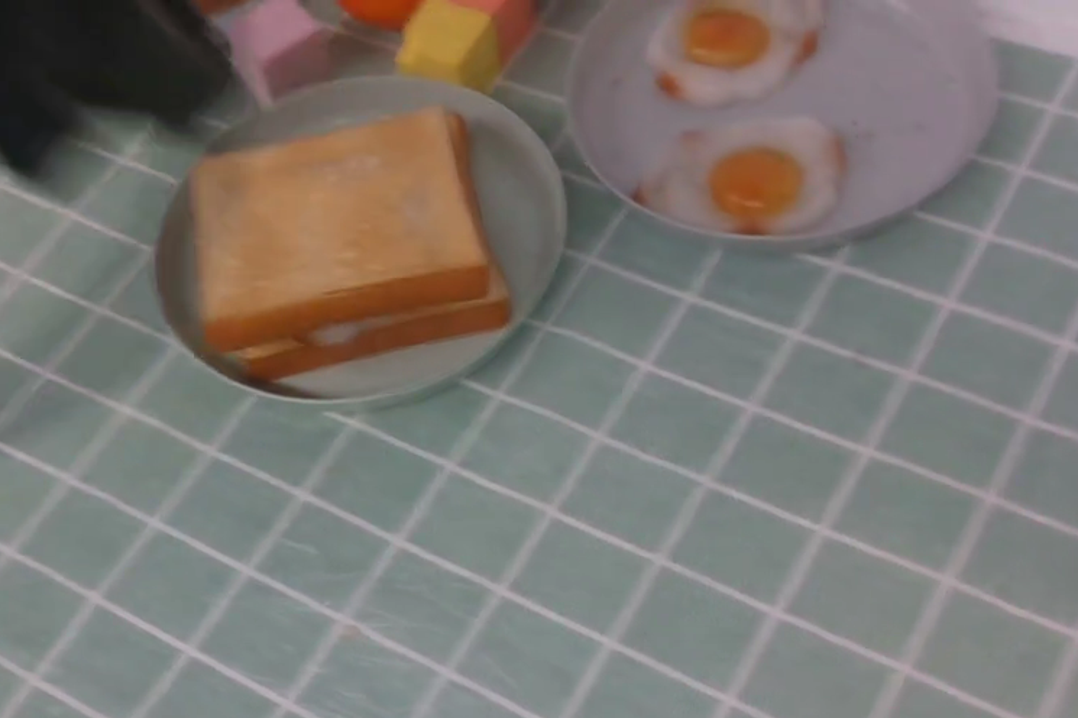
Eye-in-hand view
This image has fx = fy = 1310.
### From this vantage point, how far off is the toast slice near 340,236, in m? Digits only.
0.539

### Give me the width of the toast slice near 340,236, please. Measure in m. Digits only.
0.118

